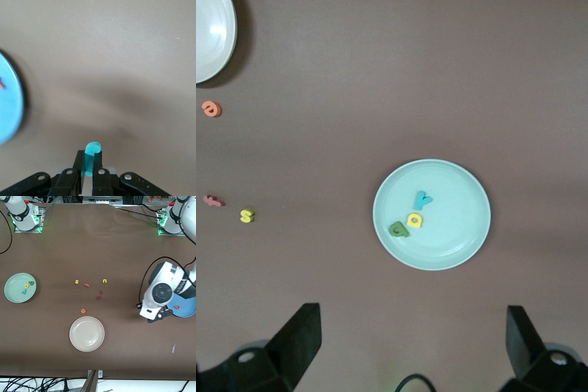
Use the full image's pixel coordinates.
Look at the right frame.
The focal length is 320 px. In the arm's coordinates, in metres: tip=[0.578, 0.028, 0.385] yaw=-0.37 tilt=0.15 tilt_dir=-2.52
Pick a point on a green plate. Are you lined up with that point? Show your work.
Green plate: at (431, 215)
Where the gripper would land: (447, 178)
Gap right in the image ≈ -0.027 m
Gap up in the image ≈ -0.066 m
Image right, in the arm's axes = (cos(yaw), sin(yaw)) = (cos(-0.37), sin(-0.37)) = (0.932, -0.362)
Image up, in the arm's axes = (-sin(yaw), cos(yaw)) = (0.362, 0.932)
Move = gap right × image right + gap up × image up = -0.027 × (0.932, -0.362) + (-0.066) × (0.362, 0.932) = (-0.049, -0.052) m
Goal = tip + move = (0.578, 0.028) + (-0.049, -0.052) = (0.529, -0.024) m
Length of the move = √((-0.049)² + (-0.052)²) = 0.071 m
Lined up (within 0.02 m)? 0.071 ≥ 0.02, so no
